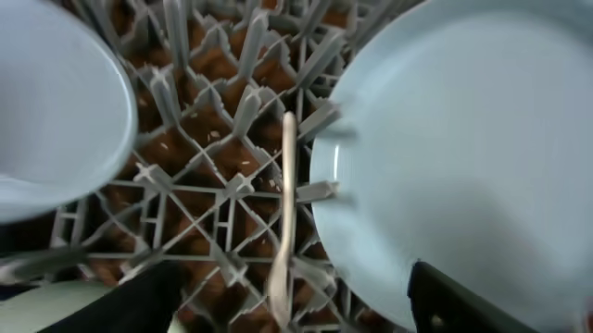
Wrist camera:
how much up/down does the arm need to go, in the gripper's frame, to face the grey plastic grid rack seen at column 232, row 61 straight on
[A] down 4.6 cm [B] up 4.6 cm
B
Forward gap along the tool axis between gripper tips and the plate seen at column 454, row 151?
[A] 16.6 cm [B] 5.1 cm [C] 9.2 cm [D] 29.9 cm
C
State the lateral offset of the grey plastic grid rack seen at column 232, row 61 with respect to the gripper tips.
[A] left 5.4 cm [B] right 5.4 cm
A
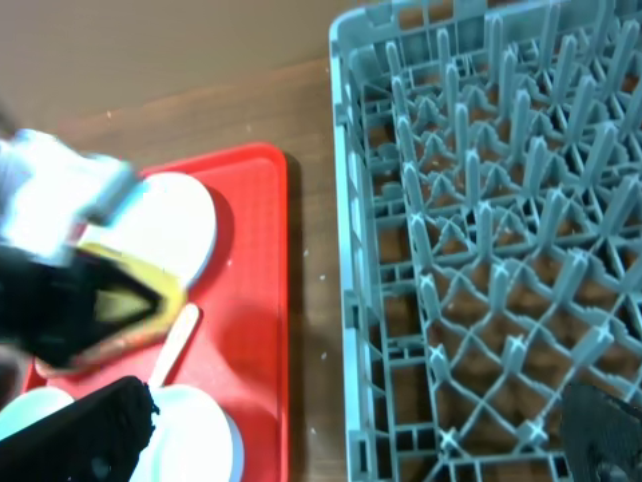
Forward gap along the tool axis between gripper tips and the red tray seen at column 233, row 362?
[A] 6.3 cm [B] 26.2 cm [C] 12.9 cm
B
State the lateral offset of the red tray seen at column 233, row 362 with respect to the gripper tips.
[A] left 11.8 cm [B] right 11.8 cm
A
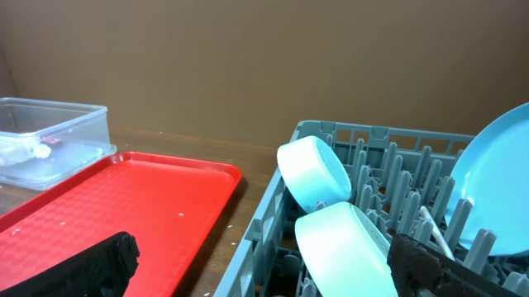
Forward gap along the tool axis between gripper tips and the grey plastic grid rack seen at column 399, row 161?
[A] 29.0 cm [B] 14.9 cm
A
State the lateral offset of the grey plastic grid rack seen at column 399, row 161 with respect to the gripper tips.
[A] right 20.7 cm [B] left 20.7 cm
A
